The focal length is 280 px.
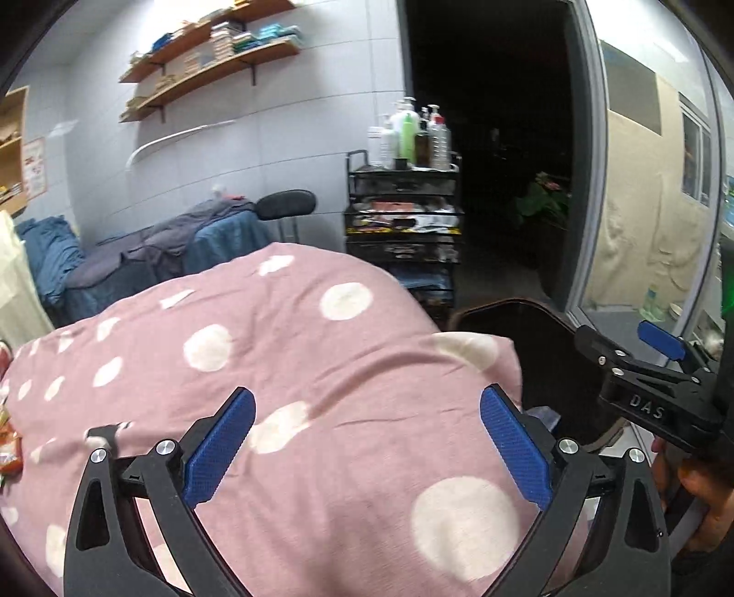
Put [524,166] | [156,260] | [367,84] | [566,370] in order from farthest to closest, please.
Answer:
1. [524,166]
2. [367,84]
3. [156,260]
4. [566,370]

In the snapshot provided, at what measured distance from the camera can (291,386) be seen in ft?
0.964

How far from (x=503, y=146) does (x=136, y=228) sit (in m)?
3.405

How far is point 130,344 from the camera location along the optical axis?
1.088 ft

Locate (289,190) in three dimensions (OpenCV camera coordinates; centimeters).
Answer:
(-39.5, -58.7, 128.1)

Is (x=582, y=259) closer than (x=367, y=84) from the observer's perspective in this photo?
No

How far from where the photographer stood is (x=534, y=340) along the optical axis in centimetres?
45.5

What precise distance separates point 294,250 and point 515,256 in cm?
246.6

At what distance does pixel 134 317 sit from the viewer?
0.394 meters

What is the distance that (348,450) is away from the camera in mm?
177

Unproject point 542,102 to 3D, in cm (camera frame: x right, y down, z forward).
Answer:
(172.8, -204.3, 183.2)

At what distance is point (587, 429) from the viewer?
0.329m

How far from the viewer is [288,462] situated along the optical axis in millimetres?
178

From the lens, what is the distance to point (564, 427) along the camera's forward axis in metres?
0.389

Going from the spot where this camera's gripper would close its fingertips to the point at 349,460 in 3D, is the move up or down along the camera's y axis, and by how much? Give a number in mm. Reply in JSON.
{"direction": "down", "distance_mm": 67}

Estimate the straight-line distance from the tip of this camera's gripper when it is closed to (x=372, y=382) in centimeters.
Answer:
11.2

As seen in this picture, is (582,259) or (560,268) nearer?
(582,259)

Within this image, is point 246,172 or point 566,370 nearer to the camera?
point 566,370

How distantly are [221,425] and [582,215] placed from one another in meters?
1.730

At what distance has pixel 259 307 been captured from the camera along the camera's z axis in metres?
0.369

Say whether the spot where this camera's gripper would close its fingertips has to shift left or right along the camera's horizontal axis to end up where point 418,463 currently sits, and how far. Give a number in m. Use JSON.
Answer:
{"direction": "right", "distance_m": 0.033}

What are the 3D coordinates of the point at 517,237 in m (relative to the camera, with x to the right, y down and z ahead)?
(1.488, -0.705, 2.479)

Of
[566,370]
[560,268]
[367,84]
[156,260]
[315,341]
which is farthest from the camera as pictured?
[560,268]

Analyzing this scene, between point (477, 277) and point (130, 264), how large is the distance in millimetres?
2177

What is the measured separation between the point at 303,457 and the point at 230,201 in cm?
132.6

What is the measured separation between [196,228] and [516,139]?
2821 millimetres

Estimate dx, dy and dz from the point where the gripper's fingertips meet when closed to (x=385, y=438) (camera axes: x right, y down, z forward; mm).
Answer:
(12, 56, 52)
